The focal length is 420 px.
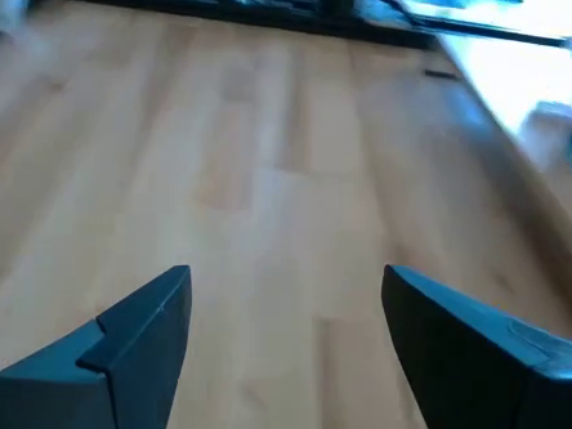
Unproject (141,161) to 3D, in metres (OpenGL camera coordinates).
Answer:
(-0.109, 0.040, -0.312)

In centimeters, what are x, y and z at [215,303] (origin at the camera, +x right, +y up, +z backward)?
(-4.0, -5.0, -23.5)

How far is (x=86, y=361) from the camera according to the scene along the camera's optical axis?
0.193 ft

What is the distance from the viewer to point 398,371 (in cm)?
22.3

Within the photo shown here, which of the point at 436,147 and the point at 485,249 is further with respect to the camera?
the point at 436,147

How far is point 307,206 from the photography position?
0.30 meters

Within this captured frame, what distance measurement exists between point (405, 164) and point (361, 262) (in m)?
0.12

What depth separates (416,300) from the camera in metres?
0.09

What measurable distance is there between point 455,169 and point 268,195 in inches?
6.62

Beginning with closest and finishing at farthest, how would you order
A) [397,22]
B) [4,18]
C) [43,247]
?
[43,247], [4,18], [397,22]

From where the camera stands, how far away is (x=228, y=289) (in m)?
0.24

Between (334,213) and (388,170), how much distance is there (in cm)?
7.6

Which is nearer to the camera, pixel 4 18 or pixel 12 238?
pixel 12 238

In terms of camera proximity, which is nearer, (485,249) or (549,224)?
(485,249)

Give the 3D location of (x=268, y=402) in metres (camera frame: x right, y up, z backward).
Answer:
(-0.009, -0.090, -0.200)

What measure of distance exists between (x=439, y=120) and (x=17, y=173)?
1.219ft

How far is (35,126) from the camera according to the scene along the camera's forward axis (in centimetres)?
32.2

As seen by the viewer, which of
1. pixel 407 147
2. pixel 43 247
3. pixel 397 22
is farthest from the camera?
pixel 397 22

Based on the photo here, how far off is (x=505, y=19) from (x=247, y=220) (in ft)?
1.76

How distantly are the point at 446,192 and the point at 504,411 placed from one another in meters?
0.29

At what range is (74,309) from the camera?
0.712ft

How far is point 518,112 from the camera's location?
35.6 centimetres

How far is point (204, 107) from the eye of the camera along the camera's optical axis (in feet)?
1.24
